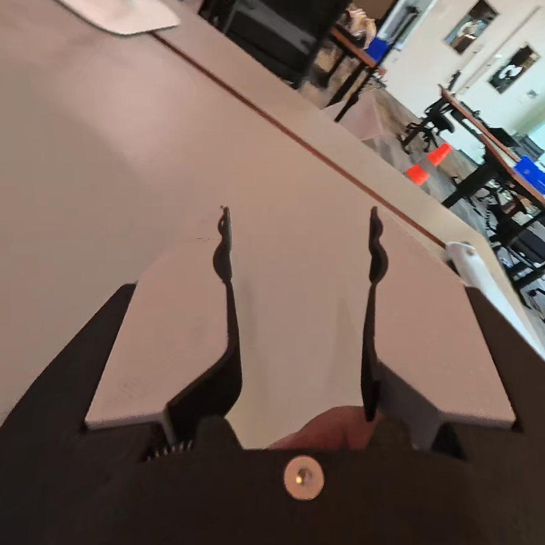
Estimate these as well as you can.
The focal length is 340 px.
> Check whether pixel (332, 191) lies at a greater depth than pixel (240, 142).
yes
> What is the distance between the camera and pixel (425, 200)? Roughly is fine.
57 centimetres
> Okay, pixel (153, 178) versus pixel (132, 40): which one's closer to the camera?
pixel (153, 178)
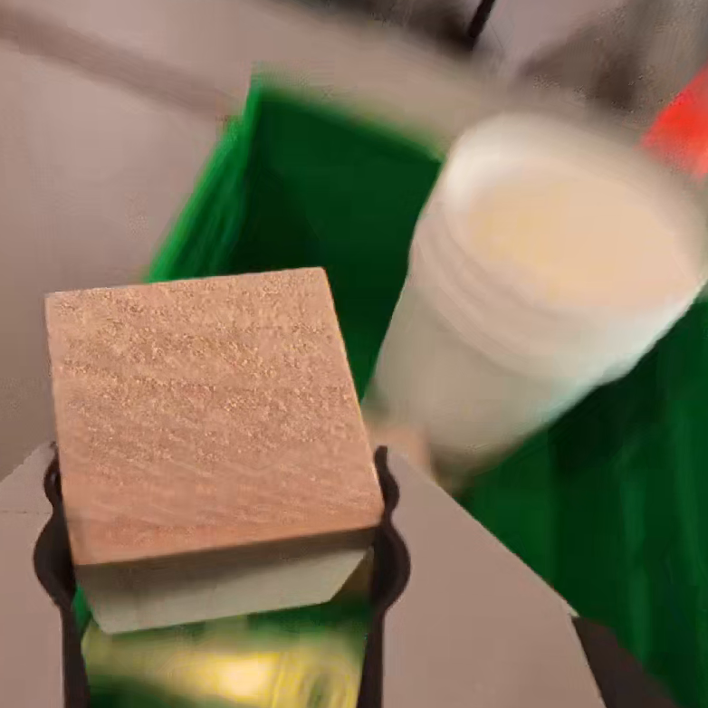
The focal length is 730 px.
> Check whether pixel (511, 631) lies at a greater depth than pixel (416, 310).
no
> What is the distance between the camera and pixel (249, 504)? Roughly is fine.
11 centimetres
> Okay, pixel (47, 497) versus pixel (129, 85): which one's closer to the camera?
pixel (47, 497)
